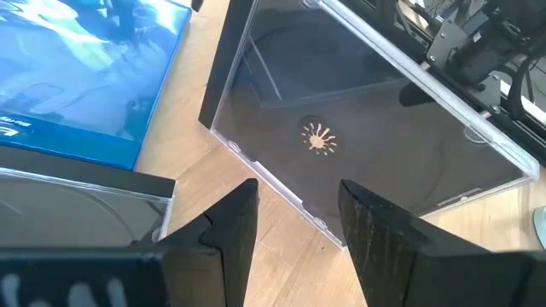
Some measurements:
### I'm trying to figure out if the dark case seen at (358,145) or the surface at (315,37) is closer to the camera. Which? Reply in plain English.
Of the dark case seen at (358,145) and the surface at (315,37), the lower depth value goes to the surface at (315,37).

